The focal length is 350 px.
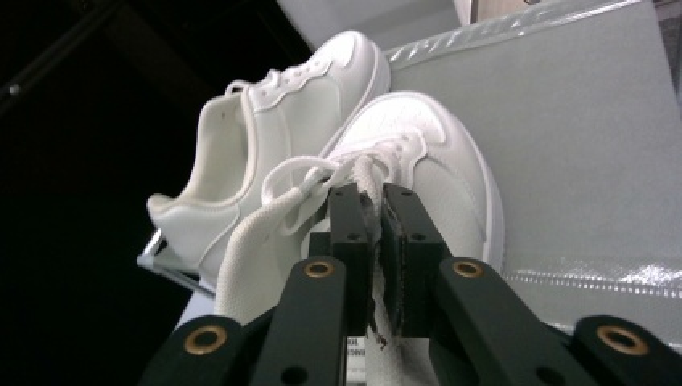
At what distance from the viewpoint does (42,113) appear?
949 mm

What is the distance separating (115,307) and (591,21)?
134.0 cm

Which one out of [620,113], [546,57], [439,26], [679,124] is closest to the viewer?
[679,124]

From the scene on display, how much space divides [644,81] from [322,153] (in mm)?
202

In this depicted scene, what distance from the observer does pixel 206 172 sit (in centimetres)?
24.4

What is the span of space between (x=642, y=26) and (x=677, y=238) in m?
0.157

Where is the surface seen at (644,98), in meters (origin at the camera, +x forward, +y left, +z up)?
(0.198, -0.173, 0.054)

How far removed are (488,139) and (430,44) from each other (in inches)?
5.69

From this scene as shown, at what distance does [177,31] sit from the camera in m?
1.203

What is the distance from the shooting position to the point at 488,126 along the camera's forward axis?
24.7cm

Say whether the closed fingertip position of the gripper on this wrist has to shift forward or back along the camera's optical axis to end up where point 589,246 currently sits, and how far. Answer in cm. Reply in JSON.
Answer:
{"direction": "forward", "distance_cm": 5.7}

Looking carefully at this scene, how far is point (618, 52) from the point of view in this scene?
0.225 metres

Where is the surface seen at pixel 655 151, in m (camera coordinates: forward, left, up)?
(0.179, -0.162, 0.021)

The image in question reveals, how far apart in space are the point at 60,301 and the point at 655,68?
1.339 meters

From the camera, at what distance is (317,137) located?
0.851ft

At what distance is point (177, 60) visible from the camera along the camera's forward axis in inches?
49.15

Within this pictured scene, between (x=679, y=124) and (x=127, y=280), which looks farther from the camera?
(x=127, y=280)

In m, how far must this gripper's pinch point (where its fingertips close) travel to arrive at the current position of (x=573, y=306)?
0.116

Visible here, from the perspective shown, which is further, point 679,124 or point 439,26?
point 439,26

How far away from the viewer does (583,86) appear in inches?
8.80

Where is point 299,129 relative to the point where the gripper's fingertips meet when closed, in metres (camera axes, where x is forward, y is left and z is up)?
(0.138, 0.038, 0.052)

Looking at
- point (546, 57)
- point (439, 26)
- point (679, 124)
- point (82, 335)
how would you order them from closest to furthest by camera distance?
1. point (679, 124)
2. point (546, 57)
3. point (82, 335)
4. point (439, 26)

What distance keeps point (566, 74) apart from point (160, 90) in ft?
4.248

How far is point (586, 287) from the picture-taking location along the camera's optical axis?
16.0cm

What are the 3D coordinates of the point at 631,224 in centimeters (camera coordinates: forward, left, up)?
(16.6, -13.9, -1.5)

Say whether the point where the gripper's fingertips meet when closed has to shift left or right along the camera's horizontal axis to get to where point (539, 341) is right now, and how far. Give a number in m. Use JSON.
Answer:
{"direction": "right", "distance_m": 0.024}

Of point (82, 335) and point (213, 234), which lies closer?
point (213, 234)
